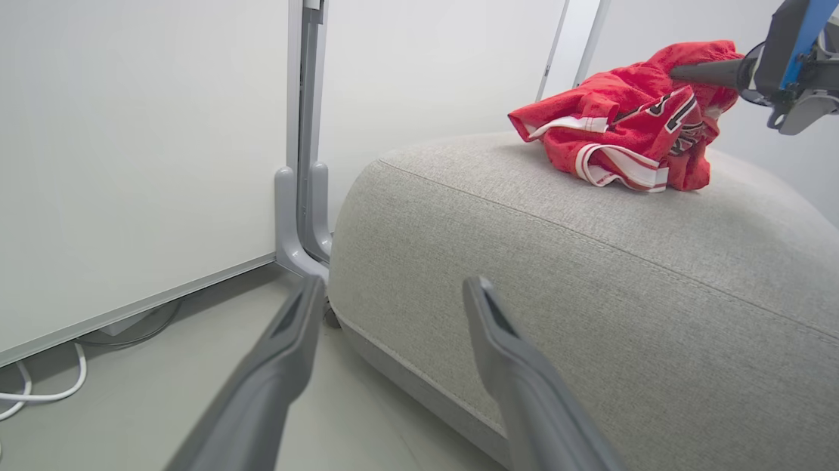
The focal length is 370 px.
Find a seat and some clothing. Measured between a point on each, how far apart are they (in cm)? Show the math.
Seat: at (603, 318), depth ≈ 28.3 cm
Clothing: at (626, 127), depth ≈ 33.7 cm
Offset in the image plane ≈ 17.5 cm
Depth offset = 33.7 - 28.3 = 5.4 cm
Distance = √(offset in the image plane² + depth offset²) = √(17.5² + 5.4²) = 18.3 cm
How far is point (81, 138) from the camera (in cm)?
39.6
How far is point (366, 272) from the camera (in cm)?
43.8
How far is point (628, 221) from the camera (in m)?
0.303
